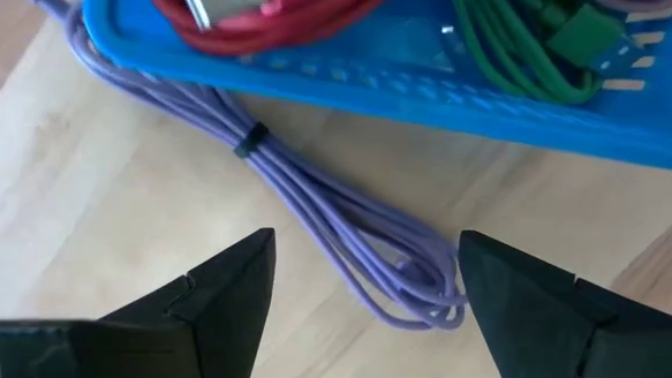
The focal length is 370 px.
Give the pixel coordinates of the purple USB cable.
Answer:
(345,237)

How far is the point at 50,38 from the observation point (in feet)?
0.393

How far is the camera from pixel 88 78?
0.123 m

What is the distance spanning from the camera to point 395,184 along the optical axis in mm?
140

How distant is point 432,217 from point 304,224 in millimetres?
50

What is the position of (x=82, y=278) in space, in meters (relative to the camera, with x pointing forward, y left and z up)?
(0.140, 0.096, -0.034)

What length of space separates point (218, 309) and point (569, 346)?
63 mm

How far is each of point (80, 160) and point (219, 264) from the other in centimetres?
8.5

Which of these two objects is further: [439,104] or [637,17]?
[637,17]

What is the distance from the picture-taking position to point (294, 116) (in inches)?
5.16

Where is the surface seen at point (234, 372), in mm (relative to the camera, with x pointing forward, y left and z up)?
(78, 21, -39)

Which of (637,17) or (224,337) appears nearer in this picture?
(224,337)

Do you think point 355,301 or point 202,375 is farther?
point 355,301

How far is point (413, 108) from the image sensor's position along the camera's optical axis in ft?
0.246

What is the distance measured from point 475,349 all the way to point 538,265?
0.096 meters

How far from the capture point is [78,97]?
0.125m

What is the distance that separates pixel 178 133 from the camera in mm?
130

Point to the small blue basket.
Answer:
(448, 83)

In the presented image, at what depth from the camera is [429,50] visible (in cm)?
12.0
